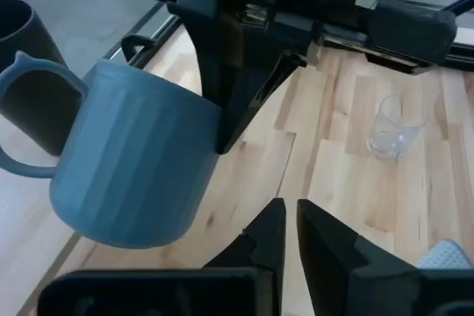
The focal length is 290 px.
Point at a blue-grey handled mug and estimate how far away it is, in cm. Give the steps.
Location: (131, 175)
Edges: (63, 221), (127, 65)
Size in the image = √((127 - 63)² + (221 - 65)²) = 169 px
Physical size ≈ 8.2 cm
Depth = focal length · physical size / size in the image = 290 · 8.2 / 169 = 14.1 cm
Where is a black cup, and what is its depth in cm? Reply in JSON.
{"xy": [39, 106], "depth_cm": 24.4}
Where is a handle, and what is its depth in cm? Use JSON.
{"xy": [134, 40], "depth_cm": 62.5}
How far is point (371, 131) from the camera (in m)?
0.51
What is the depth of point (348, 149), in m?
0.49
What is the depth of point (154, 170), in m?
0.14
